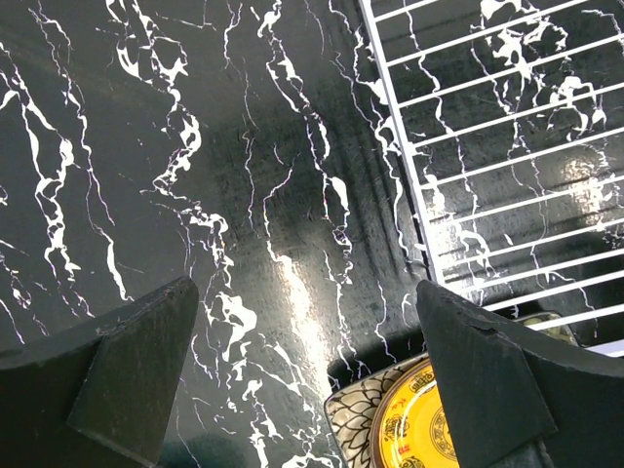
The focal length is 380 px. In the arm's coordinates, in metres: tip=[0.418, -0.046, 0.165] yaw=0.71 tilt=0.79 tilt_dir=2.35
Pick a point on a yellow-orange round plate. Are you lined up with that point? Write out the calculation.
Yellow-orange round plate: pixel (410, 438)
Where the gripper would land, going straight down: (325, 247)
Gap right in the image ~ 0.069 m
Gap up in the image ~ -0.148 m
Image right, in the arm's axes = (cos(yaw), sin(yaw)) = (cos(0.71), sin(0.71)) = (0.758, 0.652)
Image up, in the arm's axes = (-sin(yaw), cos(yaw)) = (-0.652, 0.758)
Move = gap right * image right + gap up * image up = 0.069 * (0.758, 0.652) + (-0.148) * (-0.652, 0.758) = (0.149, -0.067) m
Target = tip + move = (0.418, -0.046) + (0.149, -0.067) = (0.567, -0.113) m
Distance to move = sqrt(0.149**2 + (-0.067)**2) = 0.163 m
Lined up (within 0.02 m)? 0.163 >= 0.02, so no
